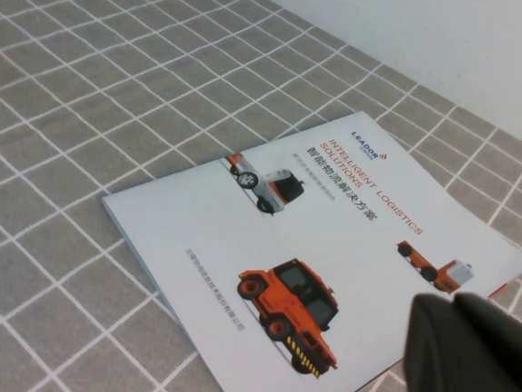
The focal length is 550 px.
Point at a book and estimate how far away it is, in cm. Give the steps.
Position in the image: (306, 248)
Endpoints: (256, 147), (399, 360)
Apparent span = √((399 - 256)² + (360 - 147)²) = 257 px
True span ≈ 21.3 cm
Depth = focal length × true span / apparent span = 550 × 21.3 / 257 = 45.6 cm
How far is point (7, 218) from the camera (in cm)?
37.9
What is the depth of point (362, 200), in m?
0.477
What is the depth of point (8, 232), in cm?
37.1
